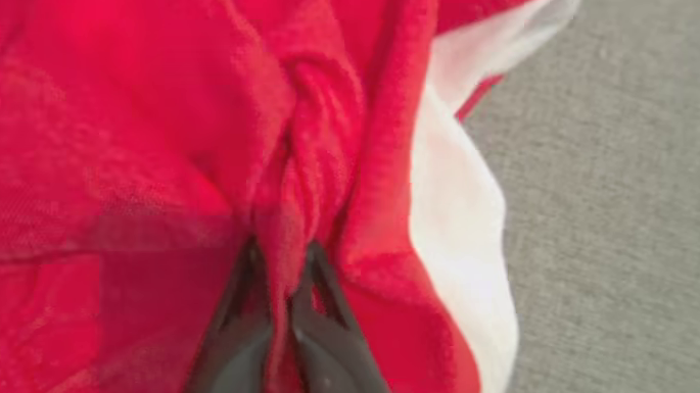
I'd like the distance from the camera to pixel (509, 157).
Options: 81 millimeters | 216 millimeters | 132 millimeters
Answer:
132 millimeters
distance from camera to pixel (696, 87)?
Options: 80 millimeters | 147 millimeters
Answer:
147 millimeters
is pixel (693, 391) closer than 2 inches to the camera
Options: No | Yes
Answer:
No
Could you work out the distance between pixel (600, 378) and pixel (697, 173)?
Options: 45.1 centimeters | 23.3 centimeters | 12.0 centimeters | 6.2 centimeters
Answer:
6.2 centimeters
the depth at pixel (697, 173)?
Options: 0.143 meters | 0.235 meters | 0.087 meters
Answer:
0.143 meters
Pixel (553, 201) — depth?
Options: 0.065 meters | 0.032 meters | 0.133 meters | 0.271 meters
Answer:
0.133 meters
